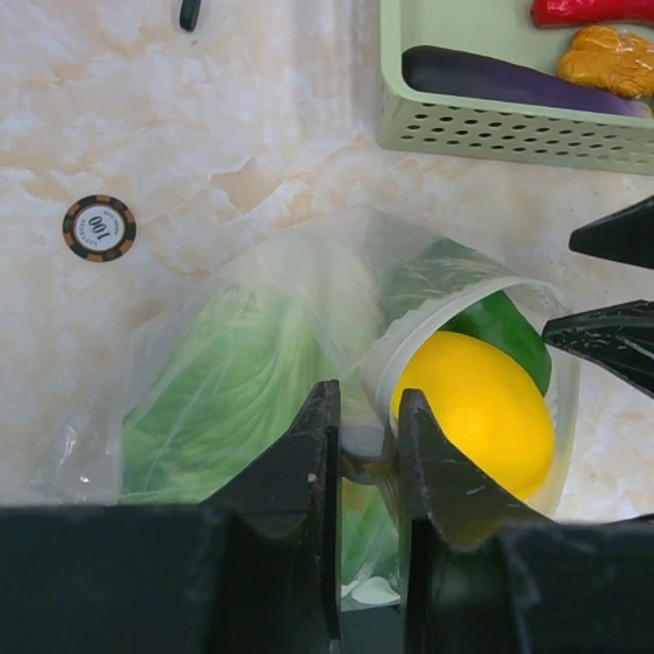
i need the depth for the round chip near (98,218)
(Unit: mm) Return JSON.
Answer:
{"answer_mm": 338}
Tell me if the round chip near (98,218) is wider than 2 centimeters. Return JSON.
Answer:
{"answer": true}
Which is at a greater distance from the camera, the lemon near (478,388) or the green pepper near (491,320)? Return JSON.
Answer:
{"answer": "green pepper"}
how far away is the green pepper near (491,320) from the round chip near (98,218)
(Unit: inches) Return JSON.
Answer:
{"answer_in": 9.4}
